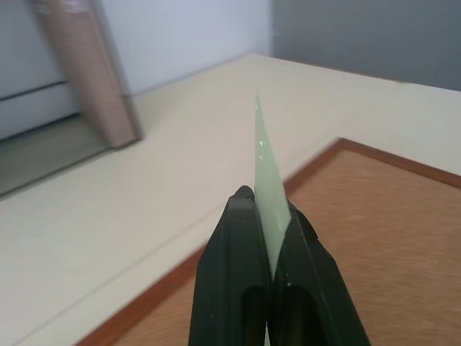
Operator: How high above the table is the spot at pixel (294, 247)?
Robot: About 13.8 cm
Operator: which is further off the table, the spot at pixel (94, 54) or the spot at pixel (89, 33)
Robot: The spot at pixel (89, 33)
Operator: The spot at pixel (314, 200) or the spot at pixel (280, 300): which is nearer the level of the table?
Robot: The spot at pixel (314, 200)
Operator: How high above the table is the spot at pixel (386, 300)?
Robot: About 0.0 cm
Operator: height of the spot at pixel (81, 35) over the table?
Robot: About 14.9 cm
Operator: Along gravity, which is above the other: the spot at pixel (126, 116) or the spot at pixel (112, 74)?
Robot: The spot at pixel (112, 74)
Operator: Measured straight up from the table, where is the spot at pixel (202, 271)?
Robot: About 13.6 cm
